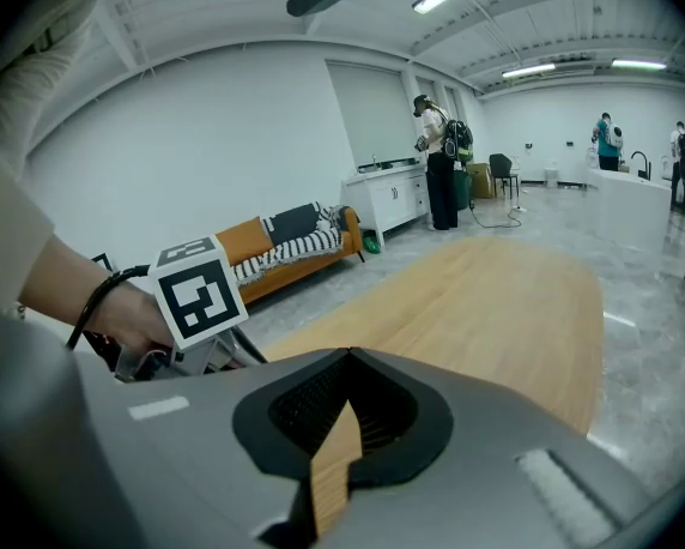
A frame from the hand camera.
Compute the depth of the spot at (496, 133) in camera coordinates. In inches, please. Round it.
about 108 in

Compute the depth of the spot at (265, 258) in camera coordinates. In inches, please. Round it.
about 51 in

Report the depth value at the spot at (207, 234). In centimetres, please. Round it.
about 150 cm

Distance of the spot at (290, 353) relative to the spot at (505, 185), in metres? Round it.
about 4.97 m

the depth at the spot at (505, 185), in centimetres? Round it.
about 284 cm

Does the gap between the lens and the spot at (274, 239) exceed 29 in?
yes

